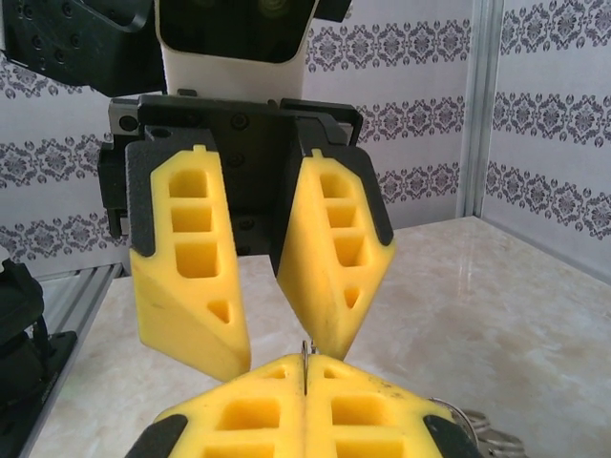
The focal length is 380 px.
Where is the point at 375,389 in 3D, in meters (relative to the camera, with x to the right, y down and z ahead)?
(0.013, 0.030, 0.072)

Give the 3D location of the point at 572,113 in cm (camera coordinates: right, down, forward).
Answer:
(41.2, -18.6, 57.5)

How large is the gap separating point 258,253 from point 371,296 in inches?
2.97

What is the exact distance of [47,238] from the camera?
654 millimetres

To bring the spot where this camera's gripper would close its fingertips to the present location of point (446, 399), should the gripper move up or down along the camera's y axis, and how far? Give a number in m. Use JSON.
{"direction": "down", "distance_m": 0.125}

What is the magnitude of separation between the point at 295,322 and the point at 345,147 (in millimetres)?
389

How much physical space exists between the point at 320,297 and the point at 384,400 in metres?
0.04

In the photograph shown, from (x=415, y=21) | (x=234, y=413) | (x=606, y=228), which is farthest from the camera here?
(x=415, y=21)

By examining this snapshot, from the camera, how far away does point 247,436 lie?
59 millimetres

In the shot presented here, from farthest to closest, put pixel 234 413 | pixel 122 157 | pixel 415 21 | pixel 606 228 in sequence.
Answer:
pixel 415 21 > pixel 606 228 > pixel 122 157 > pixel 234 413

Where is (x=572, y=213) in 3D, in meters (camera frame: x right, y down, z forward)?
(0.430, -0.032, 0.599)

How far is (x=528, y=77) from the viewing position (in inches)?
25.28

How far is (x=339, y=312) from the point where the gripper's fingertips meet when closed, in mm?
18

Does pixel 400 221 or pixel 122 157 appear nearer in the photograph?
pixel 122 157

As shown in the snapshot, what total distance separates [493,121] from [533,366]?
522 mm

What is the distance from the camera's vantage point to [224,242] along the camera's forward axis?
3.89 inches

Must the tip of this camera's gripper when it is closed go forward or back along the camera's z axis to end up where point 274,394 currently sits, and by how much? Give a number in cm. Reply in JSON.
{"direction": "back", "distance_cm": 2.3}

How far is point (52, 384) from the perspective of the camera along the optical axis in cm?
41.3

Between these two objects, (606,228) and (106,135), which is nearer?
(606,228)

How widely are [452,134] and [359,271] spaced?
29.65 inches

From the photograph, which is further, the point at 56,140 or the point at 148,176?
the point at 56,140

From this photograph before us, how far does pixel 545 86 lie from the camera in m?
0.61

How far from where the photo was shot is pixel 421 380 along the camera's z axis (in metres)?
0.38

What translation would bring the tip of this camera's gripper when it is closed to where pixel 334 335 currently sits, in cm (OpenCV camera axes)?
(0.7, -0.8, 0.8)

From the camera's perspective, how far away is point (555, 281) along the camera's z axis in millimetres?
532

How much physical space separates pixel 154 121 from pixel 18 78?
0.62 meters

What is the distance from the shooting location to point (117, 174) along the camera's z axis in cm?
13.5
